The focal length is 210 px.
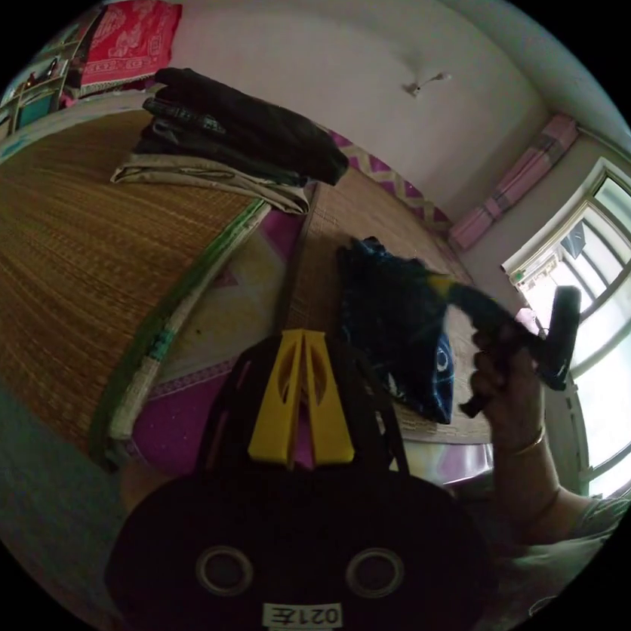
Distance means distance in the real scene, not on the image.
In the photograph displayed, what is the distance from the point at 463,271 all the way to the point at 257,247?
6.885 feet

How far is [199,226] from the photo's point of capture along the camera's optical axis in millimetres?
330

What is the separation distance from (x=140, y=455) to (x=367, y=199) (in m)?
1.42

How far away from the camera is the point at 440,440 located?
14.24 inches

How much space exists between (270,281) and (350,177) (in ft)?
4.66

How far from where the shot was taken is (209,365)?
24.0cm

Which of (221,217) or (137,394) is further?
(221,217)

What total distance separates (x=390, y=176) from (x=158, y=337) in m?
2.68

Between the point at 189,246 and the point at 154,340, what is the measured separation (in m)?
0.17

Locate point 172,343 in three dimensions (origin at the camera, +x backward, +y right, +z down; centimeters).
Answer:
(-21.6, -17.0, 3.2)

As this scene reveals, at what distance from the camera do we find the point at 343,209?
78.3 centimetres

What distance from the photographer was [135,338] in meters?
0.18

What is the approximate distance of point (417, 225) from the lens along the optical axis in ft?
5.46

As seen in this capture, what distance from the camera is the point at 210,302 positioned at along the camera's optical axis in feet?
0.96

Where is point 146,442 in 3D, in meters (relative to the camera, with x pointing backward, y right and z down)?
(-0.157, -0.181, 0.134)

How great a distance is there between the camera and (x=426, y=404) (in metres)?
0.37

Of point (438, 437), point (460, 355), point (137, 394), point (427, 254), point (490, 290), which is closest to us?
point (137, 394)

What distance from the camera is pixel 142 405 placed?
0.525 ft

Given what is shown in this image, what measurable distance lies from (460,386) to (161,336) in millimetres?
710

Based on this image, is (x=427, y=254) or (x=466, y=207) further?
(x=466, y=207)

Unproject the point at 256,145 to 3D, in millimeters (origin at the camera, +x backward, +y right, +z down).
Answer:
(-389, -132, -393)

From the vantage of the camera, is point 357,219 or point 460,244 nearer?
point 357,219

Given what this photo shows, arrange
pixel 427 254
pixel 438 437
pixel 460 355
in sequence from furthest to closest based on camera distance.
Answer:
pixel 427 254 > pixel 460 355 > pixel 438 437
